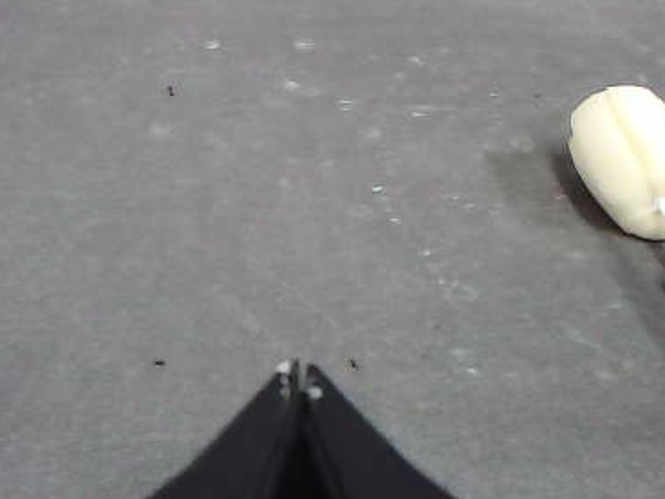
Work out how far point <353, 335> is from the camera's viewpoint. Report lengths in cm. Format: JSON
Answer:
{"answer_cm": 32.2}
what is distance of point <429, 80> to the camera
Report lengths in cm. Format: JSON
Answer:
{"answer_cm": 53.4}
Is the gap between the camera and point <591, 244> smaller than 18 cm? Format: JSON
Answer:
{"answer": false}
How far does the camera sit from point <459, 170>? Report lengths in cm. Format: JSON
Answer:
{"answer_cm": 43.9}
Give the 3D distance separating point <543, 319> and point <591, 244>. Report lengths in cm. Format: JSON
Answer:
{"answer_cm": 6.7}
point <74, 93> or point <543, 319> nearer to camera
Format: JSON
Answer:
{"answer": "point <543, 319>"}
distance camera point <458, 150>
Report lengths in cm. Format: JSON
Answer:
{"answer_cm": 45.8}
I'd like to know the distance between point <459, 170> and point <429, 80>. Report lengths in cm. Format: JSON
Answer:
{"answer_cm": 11.8}
